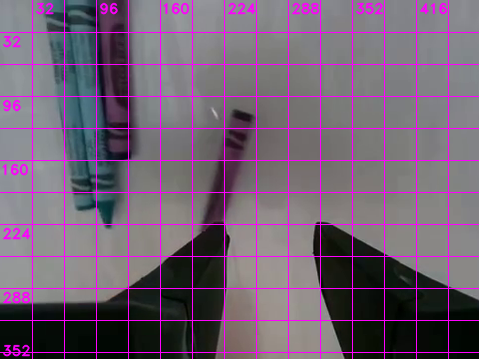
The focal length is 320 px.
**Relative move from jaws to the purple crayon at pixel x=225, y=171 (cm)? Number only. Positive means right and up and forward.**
[-1.6, +1.5, +2.8]

